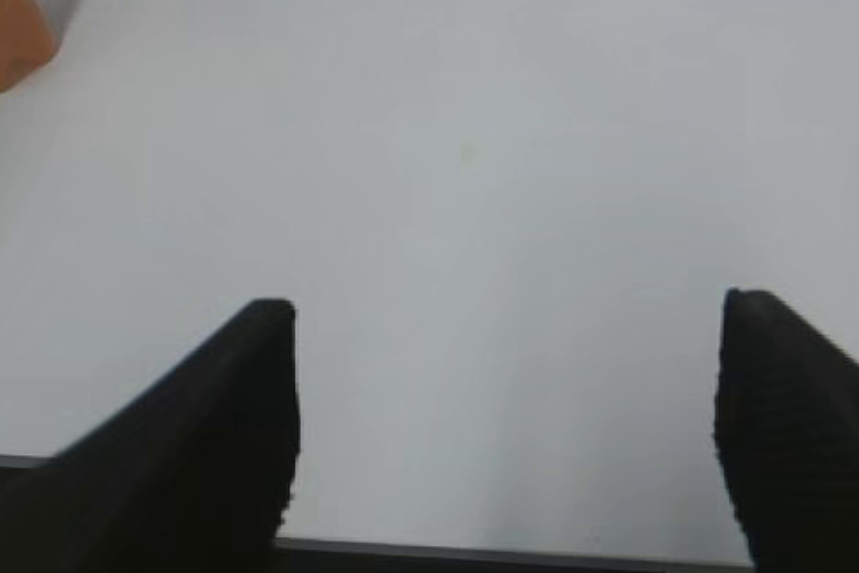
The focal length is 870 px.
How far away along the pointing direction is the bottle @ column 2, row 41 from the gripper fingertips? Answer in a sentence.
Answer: The bottle @ column 2, row 41 lies ahead of the gripper tips, along the gripper axis, by 30.2 cm.
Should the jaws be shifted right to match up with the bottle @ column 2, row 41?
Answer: no
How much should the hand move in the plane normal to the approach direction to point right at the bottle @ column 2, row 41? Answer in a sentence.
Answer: The sideways and vertical offset from the gripper's axis to the bottle @ column 2, row 41 is 23.0 cm left and 3.7 cm down.
